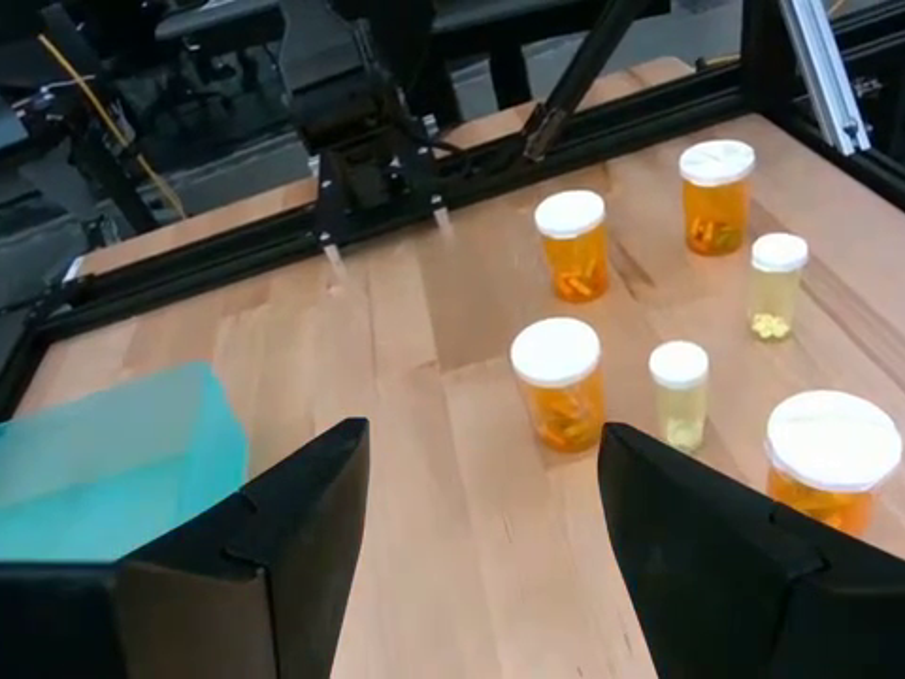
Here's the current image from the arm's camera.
need width of the small medicine bottle at (559,346) 4 cm
Depth check: which is nearer the camera, the small medicine bottle at (559,346) or the white cap at (834,444)? the white cap
Can u tell how long the small medicine bottle at (559,346) is 8 cm
